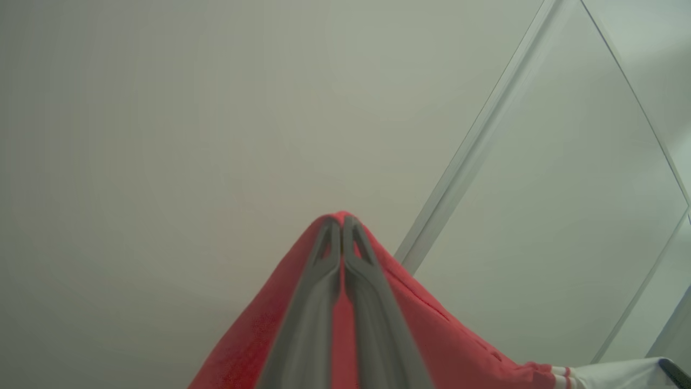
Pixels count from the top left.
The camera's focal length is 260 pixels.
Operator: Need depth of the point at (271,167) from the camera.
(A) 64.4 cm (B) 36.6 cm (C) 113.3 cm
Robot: B
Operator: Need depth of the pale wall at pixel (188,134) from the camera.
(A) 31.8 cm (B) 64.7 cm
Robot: A
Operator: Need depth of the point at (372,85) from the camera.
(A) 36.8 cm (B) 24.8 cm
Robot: A
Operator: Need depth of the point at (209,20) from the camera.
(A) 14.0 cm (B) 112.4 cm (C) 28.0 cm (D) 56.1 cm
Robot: C
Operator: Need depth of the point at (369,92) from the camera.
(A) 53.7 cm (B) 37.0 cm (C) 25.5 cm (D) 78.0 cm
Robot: B
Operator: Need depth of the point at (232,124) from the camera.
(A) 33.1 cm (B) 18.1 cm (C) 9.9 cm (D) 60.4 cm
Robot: A
